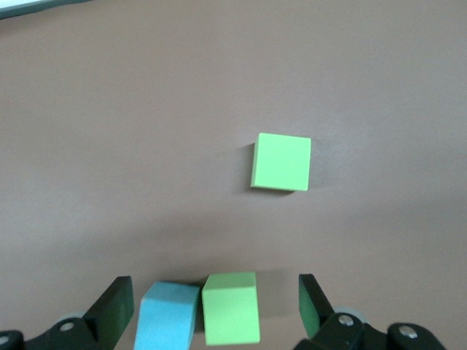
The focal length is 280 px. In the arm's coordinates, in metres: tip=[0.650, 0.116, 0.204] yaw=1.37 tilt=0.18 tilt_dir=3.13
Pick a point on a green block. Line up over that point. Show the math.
Green block: pixel (229, 294)
Where the gripper would land: (231, 231)
Error right in the image ≈ -0.001 m
Error up in the image ≈ -0.062 m
Image right, in the arm's axes = (cos(yaw), sin(yaw)) = (cos(1.37), sin(1.37)) = (0.199, 0.980)
Image up, in the arm's axes = (-sin(yaw), cos(yaw)) = (-0.980, 0.199)
Move = error right · image right + error up · image up = -0.001 · (0.199, 0.980) + (-0.062) · (-0.980, 0.199) = (0.061, -0.013) m
Target = tip + move = (0.650, 0.116) + (0.061, -0.013) = (0.711, 0.103) m
Distance to move = √(0.061² + (-0.013)²) = 0.062 m
Lined up before the move (within 0.02 m)? 0.062 ≥ 0.02, so no
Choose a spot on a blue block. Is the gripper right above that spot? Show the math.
Blue block: pixel (168, 309)
Where the gripper would land: (231, 231)
Error right in the image ≈ -0.069 m
Error up in the image ≈ -0.078 m
Image right, in the arm's axes = (cos(yaw), sin(yaw)) = (cos(1.37), sin(1.37)) = (0.199, 0.980)
Image up, in the arm's axes = (-sin(yaw), cos(yaw)) = (-0.980, 0.199)
Move = error right · image right + error up · image up = -0.069 · (0.199, 0.980) + (-0.078) · (-0.980, 0.199) = (0.063, -0.083) m
Target = tip + move = (0.650, 0.116) + (0.063, -0.083) = (0.713, 0.033) m
Distance to move = √(0.063² + (-0.083)²) = 0.104 m
Lined up (within 0.02 m)? 0.104 ≥ 0.02, so no
